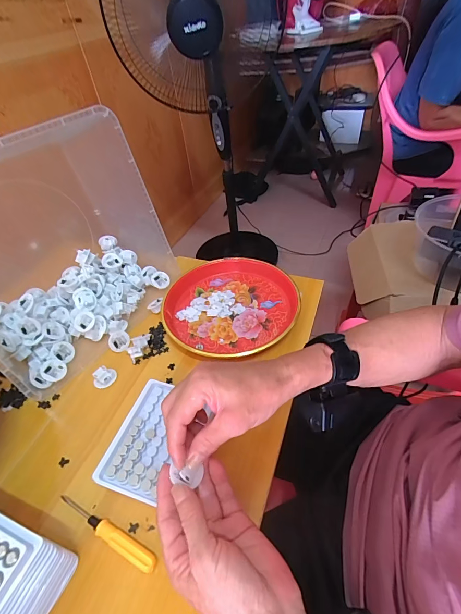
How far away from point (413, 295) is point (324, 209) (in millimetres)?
1099

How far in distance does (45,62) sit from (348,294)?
1.093 m

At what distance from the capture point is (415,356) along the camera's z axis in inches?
14.13

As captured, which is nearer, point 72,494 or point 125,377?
point 72,494

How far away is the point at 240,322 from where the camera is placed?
509mm

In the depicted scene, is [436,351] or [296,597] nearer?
[296,597]

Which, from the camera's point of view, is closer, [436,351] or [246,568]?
[246,568]

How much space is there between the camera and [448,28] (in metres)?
0.745

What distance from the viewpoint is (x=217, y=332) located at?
0.498 m

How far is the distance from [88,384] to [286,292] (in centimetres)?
33.8

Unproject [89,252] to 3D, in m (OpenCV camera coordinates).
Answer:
(-0.241, -0.094, 0.544)

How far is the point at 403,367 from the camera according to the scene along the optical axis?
36.3cm

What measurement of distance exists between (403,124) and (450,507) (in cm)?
107.5

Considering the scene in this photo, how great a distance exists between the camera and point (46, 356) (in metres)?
0.460

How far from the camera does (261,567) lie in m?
0.261

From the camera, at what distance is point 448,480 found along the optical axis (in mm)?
283

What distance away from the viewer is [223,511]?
30.2 centimetres

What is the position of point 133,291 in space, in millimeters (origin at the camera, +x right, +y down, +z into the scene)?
(-165, -26, 540)

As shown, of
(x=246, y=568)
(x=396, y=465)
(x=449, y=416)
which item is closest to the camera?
(x=246, y=568)

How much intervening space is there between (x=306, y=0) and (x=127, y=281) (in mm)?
1027

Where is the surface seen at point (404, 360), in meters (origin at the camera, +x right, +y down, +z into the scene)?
(0.198, 0.061, 0.359)

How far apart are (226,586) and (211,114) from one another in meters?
0.966

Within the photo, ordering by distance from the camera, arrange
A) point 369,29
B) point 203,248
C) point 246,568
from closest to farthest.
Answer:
point 246,568 → point 369,29 → point 203,248
